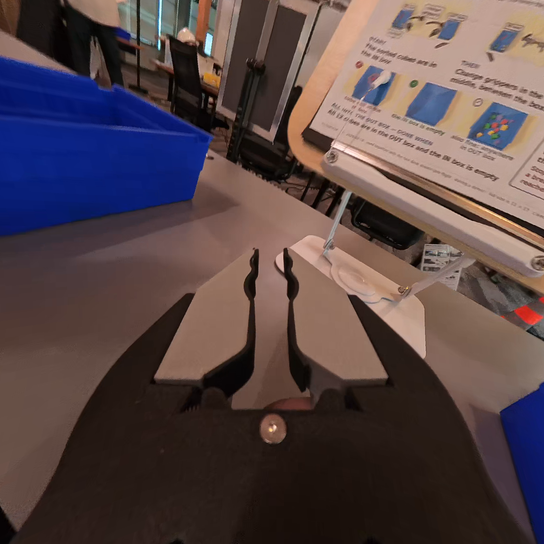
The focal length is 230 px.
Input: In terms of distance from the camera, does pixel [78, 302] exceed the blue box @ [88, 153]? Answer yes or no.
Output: No.
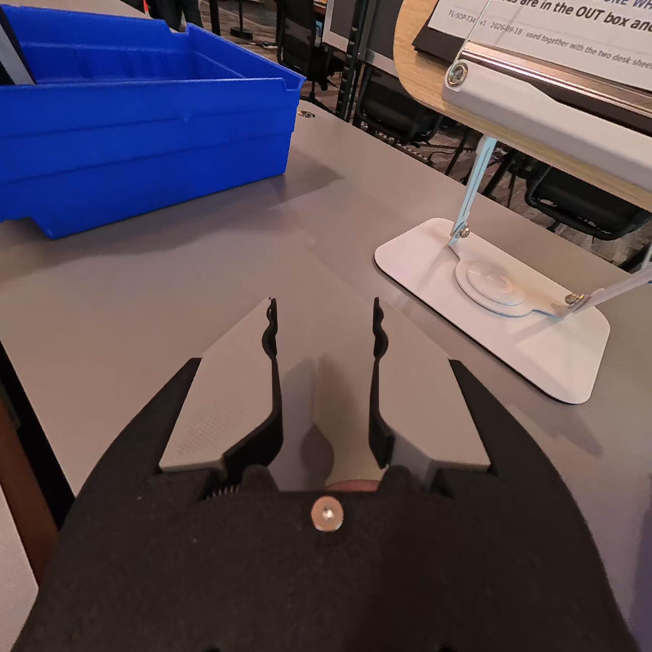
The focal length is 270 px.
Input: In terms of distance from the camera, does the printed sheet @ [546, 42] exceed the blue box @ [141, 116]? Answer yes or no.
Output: No.
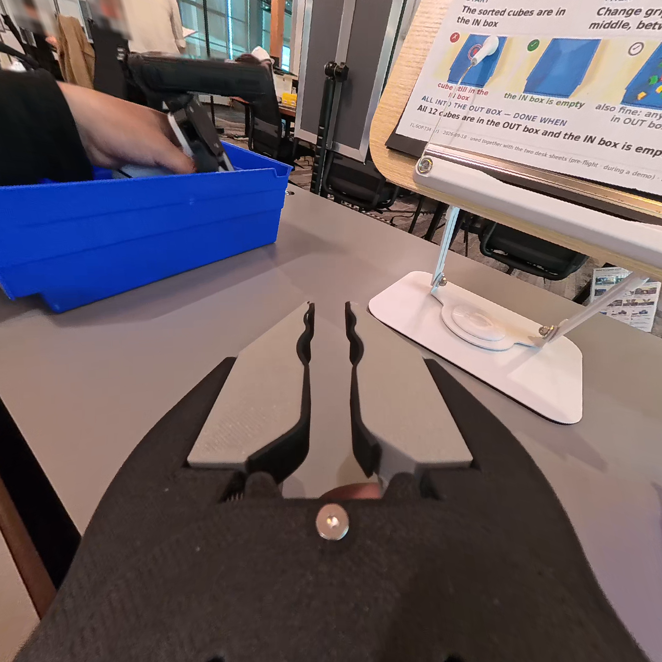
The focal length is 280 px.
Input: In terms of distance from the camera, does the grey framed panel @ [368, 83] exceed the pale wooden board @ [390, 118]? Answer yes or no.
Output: Yes.
